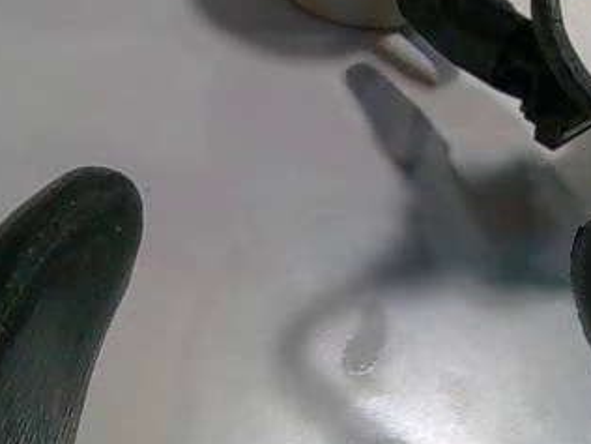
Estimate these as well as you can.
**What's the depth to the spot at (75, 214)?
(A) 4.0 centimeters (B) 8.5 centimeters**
(B) 8.5 centimeters

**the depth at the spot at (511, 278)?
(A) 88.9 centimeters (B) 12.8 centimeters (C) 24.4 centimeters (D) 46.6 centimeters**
(C) 24.4 centimeters

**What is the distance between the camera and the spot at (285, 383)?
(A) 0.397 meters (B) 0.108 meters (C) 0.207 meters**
(C) 0.207 meters

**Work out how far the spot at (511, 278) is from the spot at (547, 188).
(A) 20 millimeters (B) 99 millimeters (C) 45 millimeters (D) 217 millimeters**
(C) 45 millimeters

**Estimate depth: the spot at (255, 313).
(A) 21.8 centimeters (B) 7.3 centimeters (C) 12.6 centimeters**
(A) 21.8 centimeters

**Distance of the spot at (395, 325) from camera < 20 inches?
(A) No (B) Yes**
(B) Yes

